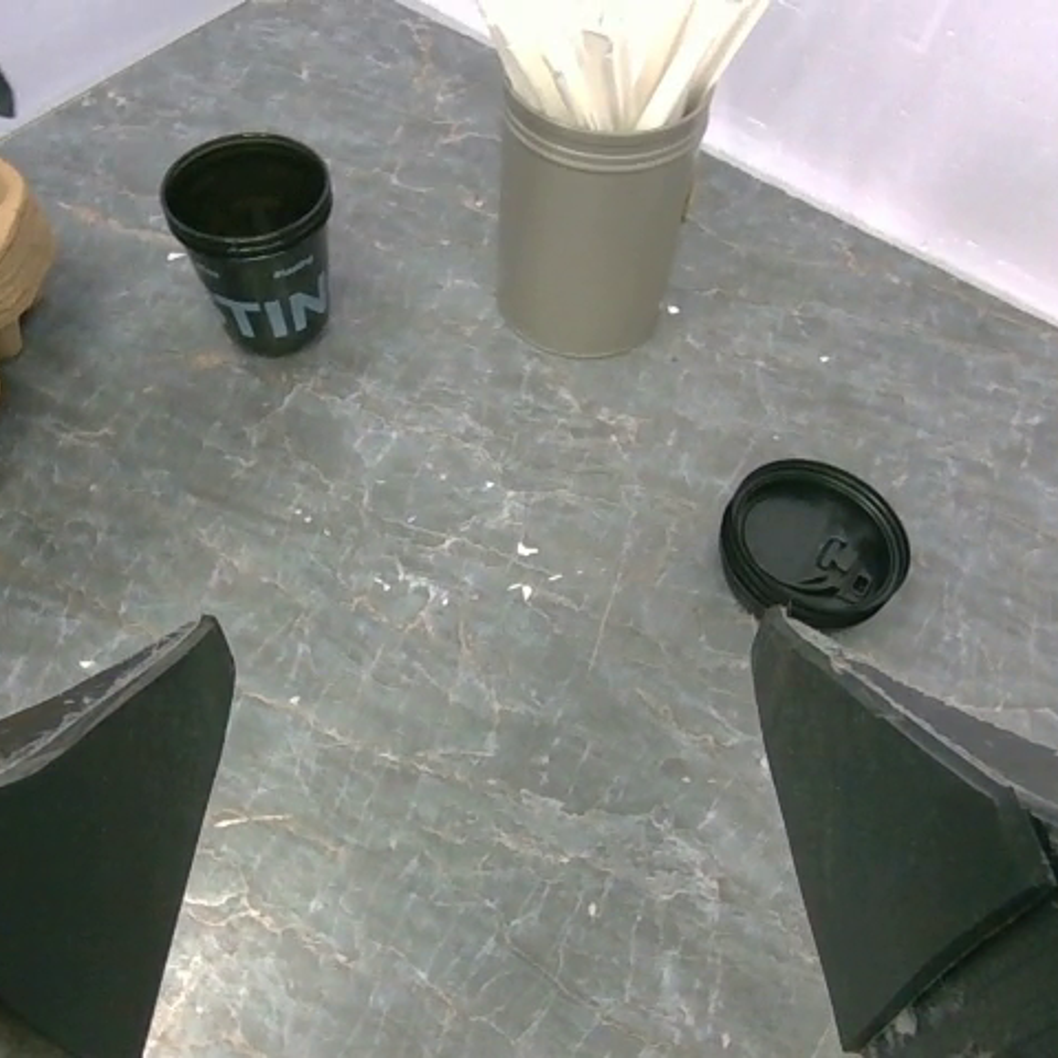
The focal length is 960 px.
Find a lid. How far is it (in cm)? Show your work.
Location: (812, 538)
Endpoints: (724, 523), (909, 566)
Span in pixels = √((909 − 724)² + (566 − 523)²) = 190 px
Physical span ≈ 9.4 cm
Depth = focal length × physical span / span in pixels = 960 × 9.4 / 190 = 47.5 cm
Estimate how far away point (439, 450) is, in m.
0.543
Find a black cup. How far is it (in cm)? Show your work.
Location: (247, 199)
Endpoints: (246, 135), (246, 349)
Span in pixels = 349 − 135 = 214 px
Physical span ≈ 11.7 cm
Depth = focal length × physical span / span in pixels = 960 × 11.7 / 214 = 52.5 cm
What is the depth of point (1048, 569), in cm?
51.1
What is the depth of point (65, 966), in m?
0.093
